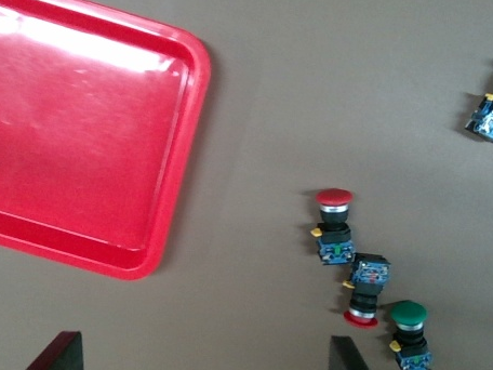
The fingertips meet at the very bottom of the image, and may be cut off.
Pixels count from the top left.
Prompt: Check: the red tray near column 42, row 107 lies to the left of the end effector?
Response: Yes.

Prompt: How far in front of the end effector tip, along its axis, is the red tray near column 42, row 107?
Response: Roughly 28.8 cm.

